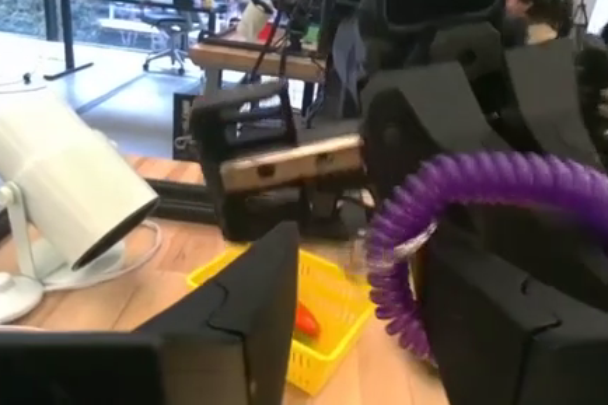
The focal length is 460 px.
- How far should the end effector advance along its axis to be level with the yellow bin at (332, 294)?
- Only counting the approach direction, the yellow bin at (332, 294) is forward of the fingertip plane by 284 millimeters.
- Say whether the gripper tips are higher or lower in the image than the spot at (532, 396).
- The gripper tips are higher in the image.
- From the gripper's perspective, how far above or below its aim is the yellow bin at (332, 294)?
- Relative to where the jaws point in the wrist view, the yellow bin at (332, 294) is 225 millimeters down.
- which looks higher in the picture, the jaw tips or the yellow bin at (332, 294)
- In the picture, the jaw tips appear higher than the yellow bin at (332, 294).
